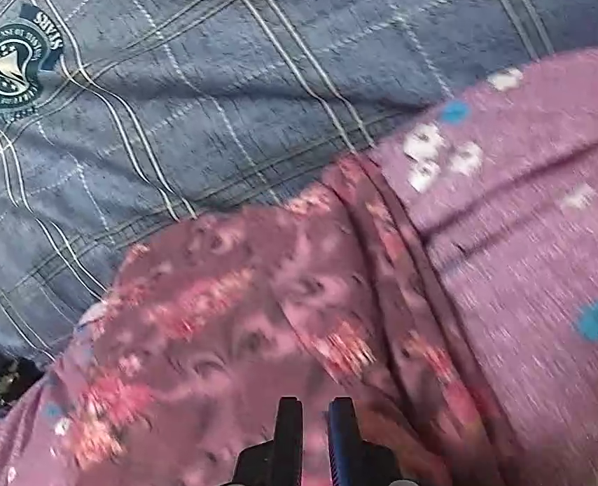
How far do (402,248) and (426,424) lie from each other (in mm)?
94

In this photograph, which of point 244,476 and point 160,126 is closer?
point 244,476

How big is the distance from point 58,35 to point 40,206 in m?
0.164

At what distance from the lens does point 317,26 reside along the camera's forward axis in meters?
0.277

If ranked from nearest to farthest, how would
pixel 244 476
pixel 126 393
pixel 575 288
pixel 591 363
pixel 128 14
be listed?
1. pixel 244 476
2. pixel 591 363
3. pixel 575 288
4. pixel 126 393
5. pixel 128 14

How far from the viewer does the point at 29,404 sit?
1.329 feet

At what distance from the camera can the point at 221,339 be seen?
199 mm

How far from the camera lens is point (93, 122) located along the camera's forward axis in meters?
0.332

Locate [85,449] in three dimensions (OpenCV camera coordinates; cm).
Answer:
(-11.6, 10.7, 19.0)

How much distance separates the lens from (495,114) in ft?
0.744

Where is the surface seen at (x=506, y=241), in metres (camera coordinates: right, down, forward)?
(0.099, -0.003, 0.190)

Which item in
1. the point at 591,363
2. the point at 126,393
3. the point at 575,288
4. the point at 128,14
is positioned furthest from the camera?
the point at 128,14

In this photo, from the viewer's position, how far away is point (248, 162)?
0.322 meters

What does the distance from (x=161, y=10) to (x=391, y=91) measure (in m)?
0.187

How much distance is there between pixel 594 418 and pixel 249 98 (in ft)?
0.936

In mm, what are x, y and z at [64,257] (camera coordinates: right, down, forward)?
(-232, 8, 382)

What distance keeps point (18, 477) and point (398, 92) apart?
18.72 inches

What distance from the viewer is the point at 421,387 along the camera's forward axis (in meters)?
0.145

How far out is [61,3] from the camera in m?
0.300

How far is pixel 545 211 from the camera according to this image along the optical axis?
186mm

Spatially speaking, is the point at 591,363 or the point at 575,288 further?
the point at 575,288

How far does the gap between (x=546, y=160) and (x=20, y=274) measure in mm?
486

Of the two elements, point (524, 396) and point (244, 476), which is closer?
point (244, 476)
